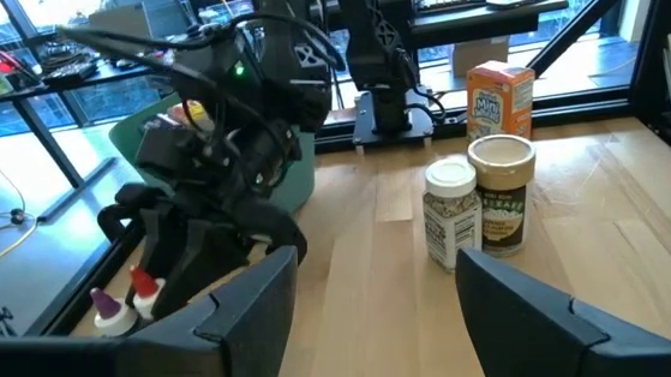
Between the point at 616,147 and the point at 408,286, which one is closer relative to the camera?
the point at 408,286

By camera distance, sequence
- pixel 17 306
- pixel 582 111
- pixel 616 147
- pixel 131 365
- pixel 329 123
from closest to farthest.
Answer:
1. pixel 131 365
2. pixel 616 147
3. pixel 582 111
4. pixel 329 123
5. pixel 17 306

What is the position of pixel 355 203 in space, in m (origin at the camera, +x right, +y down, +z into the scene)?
(0.028, 0.020, 0.524)

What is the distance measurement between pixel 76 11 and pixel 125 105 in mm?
800

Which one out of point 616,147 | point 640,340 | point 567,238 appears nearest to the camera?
point 640,340

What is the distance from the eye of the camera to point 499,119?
489mm

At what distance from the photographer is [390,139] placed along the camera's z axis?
61.2 centimetres

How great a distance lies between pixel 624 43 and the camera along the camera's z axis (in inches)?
117.96

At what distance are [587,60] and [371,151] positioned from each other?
3039mm

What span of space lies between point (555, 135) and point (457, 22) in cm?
53.5

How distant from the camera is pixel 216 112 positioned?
0.32 metres

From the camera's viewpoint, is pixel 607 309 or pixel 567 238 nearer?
pixel 607 309

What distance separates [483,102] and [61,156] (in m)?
2.94

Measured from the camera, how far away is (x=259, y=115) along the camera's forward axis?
350 millimetres

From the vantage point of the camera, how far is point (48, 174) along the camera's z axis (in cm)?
306.4

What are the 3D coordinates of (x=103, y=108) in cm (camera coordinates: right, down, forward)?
(-212.8, -73.4, 358.0)

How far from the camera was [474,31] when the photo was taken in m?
1.00

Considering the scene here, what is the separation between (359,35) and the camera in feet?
1.73

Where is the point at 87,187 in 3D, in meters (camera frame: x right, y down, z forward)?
(-1.764, -0.004, 2.758)

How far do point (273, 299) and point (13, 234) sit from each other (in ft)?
10.00

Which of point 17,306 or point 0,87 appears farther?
point 0,87

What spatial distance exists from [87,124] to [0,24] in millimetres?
962

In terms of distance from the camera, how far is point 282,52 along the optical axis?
374mm
